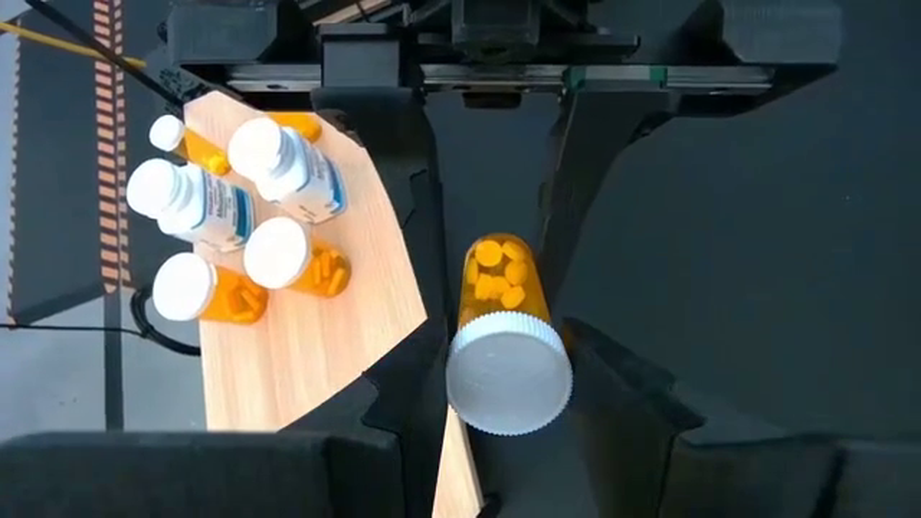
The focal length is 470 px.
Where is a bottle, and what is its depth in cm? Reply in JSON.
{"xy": [199, 207], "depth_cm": 32.6}
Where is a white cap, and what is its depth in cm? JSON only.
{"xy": [510, 369], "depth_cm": 9.0}
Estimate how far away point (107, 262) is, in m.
1.595
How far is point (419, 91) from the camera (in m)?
0.137
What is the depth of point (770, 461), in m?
0.045
